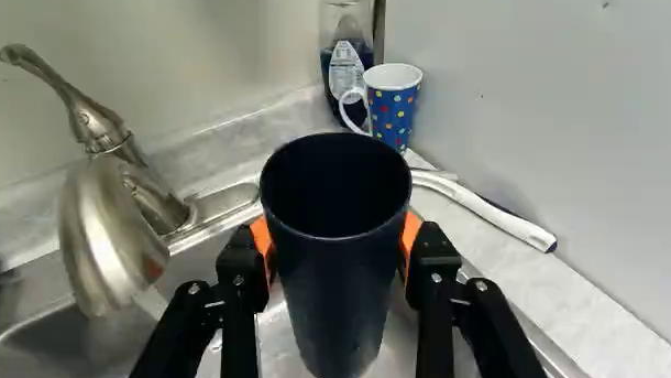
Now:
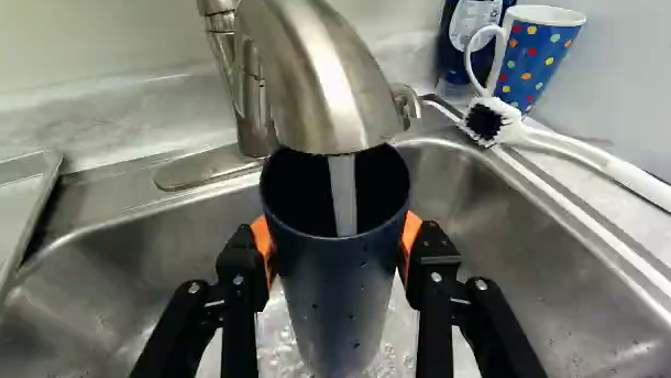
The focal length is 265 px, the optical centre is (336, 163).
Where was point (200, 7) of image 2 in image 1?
[75, 136]
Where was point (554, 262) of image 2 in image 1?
hidden
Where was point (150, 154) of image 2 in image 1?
hidden
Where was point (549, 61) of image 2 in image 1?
[401, 114]
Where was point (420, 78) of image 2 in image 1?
[322, 124]
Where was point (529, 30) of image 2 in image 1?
[377, 94]
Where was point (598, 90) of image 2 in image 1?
[446, 130]
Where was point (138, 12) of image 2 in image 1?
[36, 128]
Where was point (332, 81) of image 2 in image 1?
[111, 260]
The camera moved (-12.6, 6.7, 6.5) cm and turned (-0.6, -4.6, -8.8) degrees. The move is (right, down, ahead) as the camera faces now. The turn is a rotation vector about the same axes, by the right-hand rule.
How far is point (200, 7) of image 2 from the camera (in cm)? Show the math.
Same point in image 1: (75, 136)
Lens distortion: small
With the camera's turn undone = (75, 136) rotated by (0.6, 4.6, 8.8) degrees = (120, 100)
Parallax in y = 100 - 7 = 93 px
Pixels from centre = 100 - 163 = -63 px
Depth = (focal length × move down - pixels from centre × move ahead) / parallax = (265 × 6.7 - (-63) × 6.5) / 93 = (1775.5 - (-409.5)) / 93 = 2185 / 93 = 23.5 cm
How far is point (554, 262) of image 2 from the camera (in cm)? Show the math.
Same point in image 1: hidden, so can't triangulate
Depth ≈ 28.9 cm
